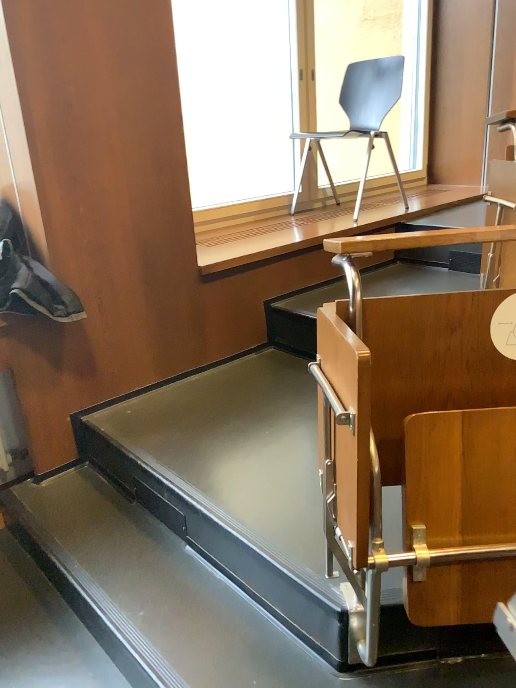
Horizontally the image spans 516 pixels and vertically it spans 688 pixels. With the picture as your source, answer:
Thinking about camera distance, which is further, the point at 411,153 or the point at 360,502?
the point at 411,153

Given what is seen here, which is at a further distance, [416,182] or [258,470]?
[416,182]

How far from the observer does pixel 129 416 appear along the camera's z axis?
7.09 ft

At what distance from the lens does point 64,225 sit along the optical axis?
1.95 m

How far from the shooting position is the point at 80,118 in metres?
1.90

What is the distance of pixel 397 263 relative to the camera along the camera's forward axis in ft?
11.0

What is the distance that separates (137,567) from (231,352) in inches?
45.3

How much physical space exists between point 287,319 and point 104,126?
3.63ft

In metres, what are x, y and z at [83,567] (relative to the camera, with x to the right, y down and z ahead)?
(-0.51, 0.68, 1.68)

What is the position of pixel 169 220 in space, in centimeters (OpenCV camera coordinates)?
(-34, -45, 223)

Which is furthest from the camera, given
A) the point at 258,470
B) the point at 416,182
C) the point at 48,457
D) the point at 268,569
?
the point at 416,182

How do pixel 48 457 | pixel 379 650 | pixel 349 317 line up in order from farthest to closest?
1. pixel 48 457
2. pixel 379 650
3. pixel 349 317

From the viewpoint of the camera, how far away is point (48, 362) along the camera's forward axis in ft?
6.61

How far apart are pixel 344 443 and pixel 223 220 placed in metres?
2.38

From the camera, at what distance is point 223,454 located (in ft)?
6.18

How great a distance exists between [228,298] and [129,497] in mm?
979

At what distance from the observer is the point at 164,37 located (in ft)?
6.59

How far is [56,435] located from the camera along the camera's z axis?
2.10 metres

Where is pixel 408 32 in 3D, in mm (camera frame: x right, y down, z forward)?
(1082, -2169, 4082)

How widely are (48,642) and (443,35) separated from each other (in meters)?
4.22

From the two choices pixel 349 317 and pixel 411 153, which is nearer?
pixel 349 317

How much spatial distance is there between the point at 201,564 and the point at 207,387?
868 millimetres

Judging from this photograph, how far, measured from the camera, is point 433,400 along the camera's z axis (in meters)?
1.15
